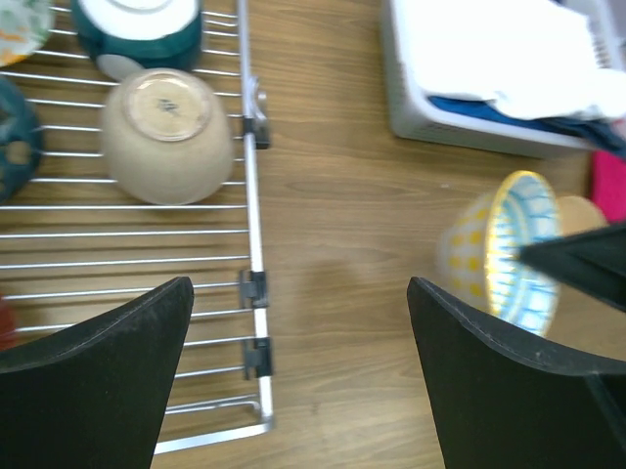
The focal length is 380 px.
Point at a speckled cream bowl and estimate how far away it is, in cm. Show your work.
Pixel: (168, 150)
Edges: (167, 69), (167, 204)
Apparent size = 204 - 69 = 135 px
Physical size: about 10.7 cm
Distance from the camera = focal length * physical size / apparent size = 380 * 10.7 / 135 = 30.1 cm
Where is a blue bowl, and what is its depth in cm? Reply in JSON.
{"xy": [21, 129], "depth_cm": 28.1}
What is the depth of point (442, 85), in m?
0.389
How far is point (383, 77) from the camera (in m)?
0.505
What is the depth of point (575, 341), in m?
0.501
